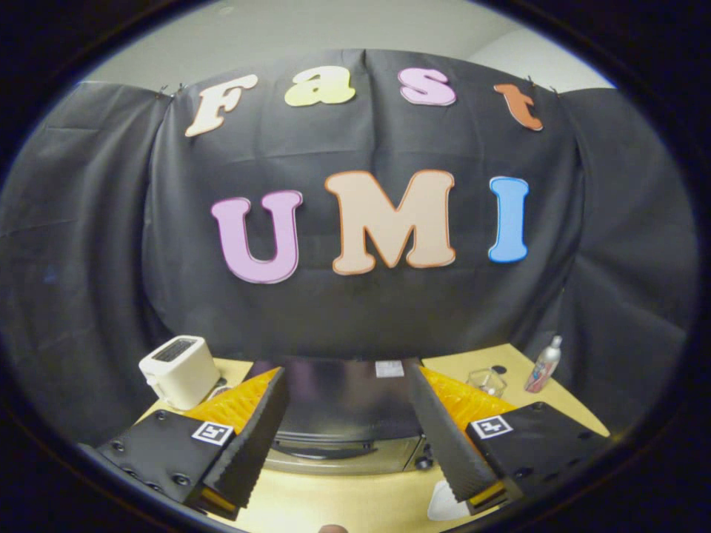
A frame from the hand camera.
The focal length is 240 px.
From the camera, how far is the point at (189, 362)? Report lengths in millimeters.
449
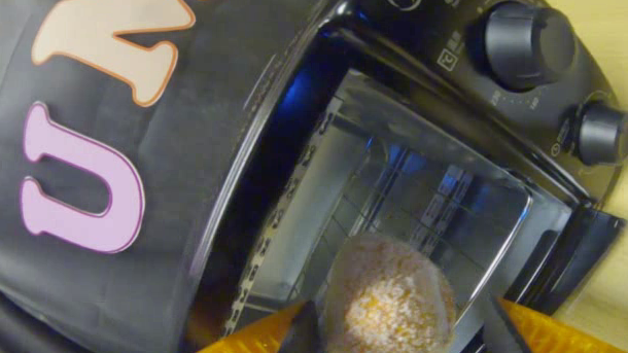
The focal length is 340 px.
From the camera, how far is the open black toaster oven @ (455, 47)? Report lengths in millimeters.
88
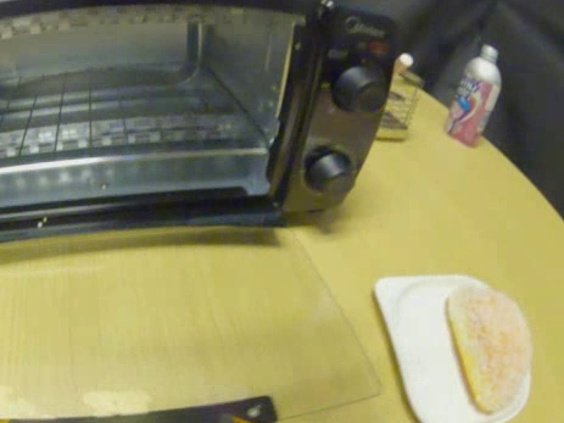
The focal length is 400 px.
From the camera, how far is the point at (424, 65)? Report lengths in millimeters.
866
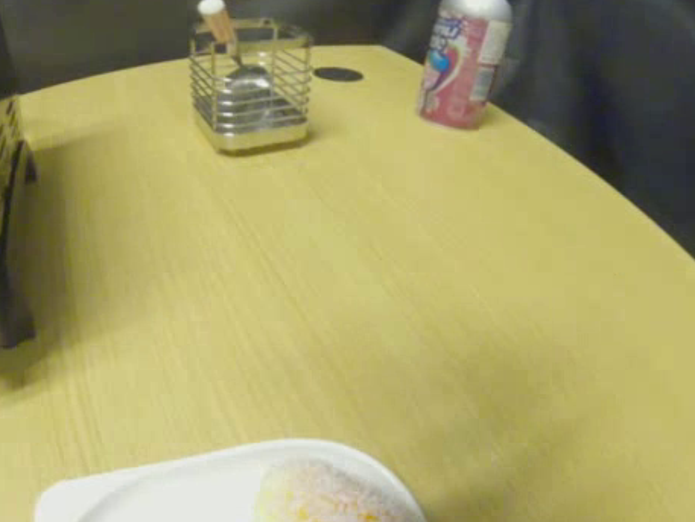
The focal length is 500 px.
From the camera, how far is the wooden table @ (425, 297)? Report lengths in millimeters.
268
